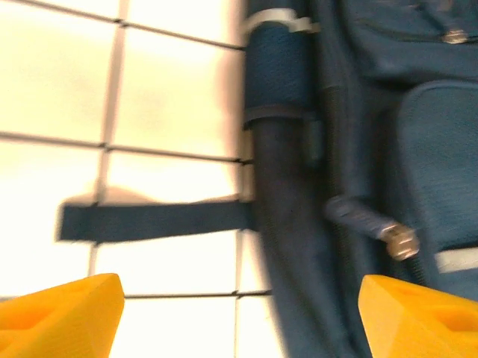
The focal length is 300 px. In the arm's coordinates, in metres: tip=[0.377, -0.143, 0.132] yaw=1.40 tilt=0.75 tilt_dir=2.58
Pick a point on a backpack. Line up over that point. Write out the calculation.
Backpack: at (358, 148)
Spot straight below the gripper: (183, 266)
Error right in the image ~ 0.082 m
Error up in the image ~ 0.067 m
Image right, in the arm's axes = (cos(yaw), sin(yaw)) = (cos(1.40), sin(1.40)) = (0.170, 0.985)
Image up, in the arm's axes = (-sin(yaw), cos(yaw)) = (-0.985, 0.170)
Move = error right * image right + error up * image up = 0.082 * (0.170, 0.985) + 0.067 * (-0.985, 0.170) = (-0.052, 0.092) m
New position = tip + move = (0.377, -0.143) + (-0.052, 0.092) = (0.325, -0.051) m
Distance to move = sqrt((-0.052)**2 + 0.092**2) = 0.106 m
Lined up before the move (within 0.02 m)? 0.106 >= 0.02, so no
